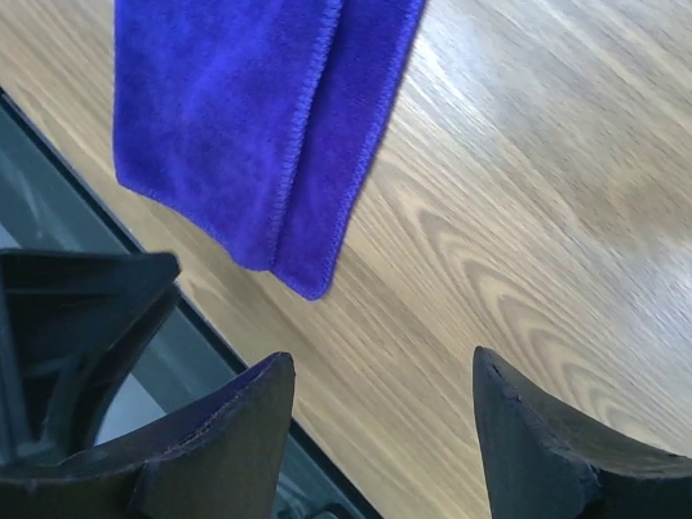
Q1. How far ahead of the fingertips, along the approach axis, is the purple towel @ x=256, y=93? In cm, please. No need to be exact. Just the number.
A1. 14

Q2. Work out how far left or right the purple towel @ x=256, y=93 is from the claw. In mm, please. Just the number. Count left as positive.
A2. +60

